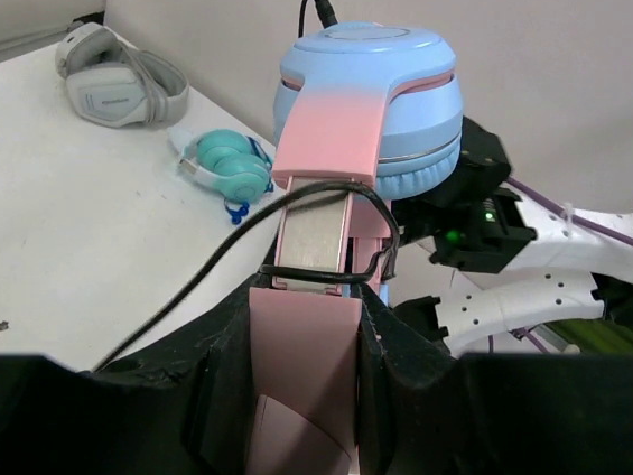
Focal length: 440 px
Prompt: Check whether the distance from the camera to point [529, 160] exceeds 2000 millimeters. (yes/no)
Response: No.

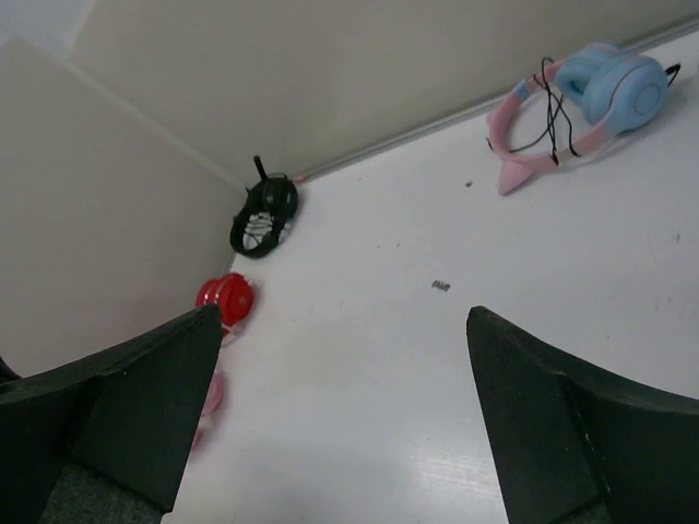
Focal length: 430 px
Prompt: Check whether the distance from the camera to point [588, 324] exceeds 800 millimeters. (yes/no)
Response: No.

